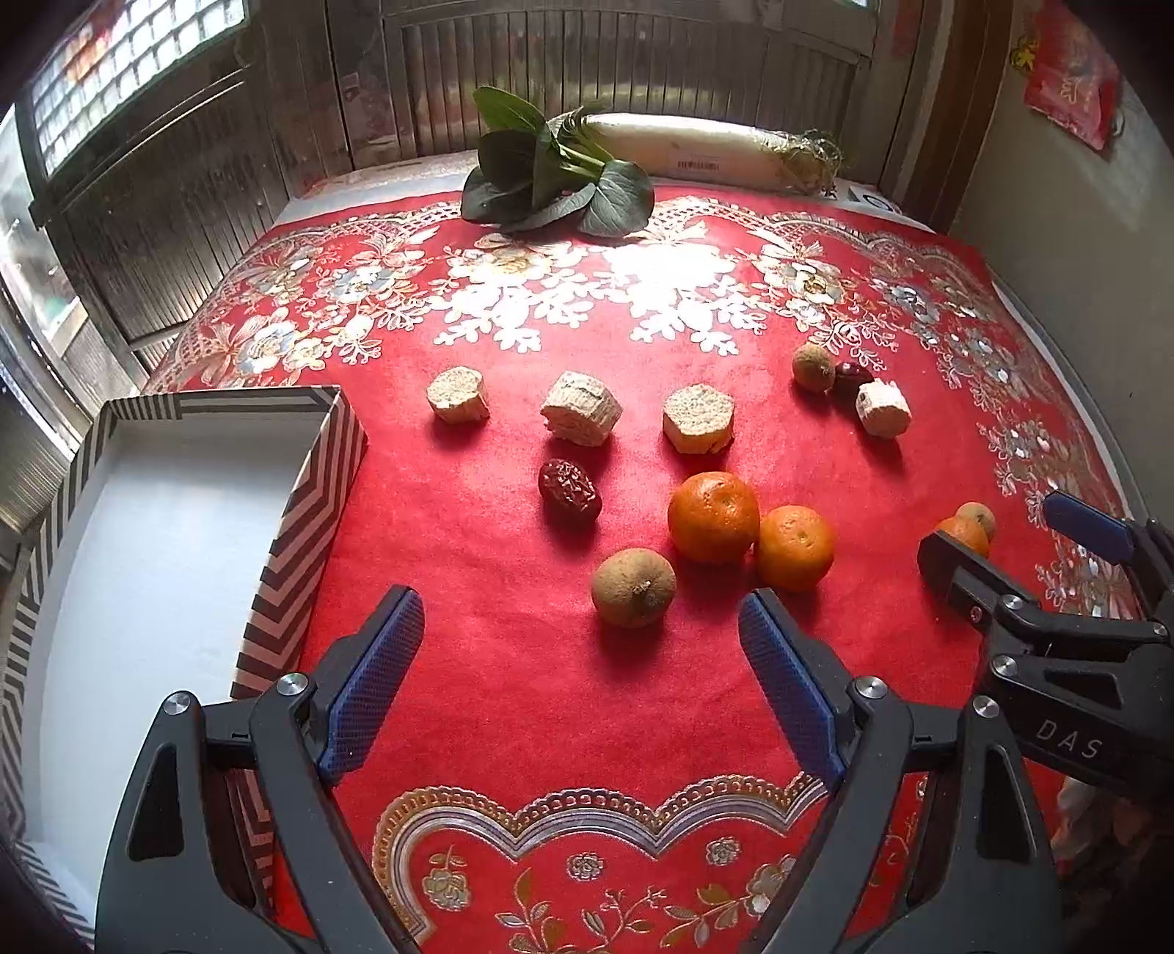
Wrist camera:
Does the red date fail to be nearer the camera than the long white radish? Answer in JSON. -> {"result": "no"}
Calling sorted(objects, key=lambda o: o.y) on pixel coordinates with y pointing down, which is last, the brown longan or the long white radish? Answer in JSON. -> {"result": "the brown longan"}
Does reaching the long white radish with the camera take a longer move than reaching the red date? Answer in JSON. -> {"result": "yes"}
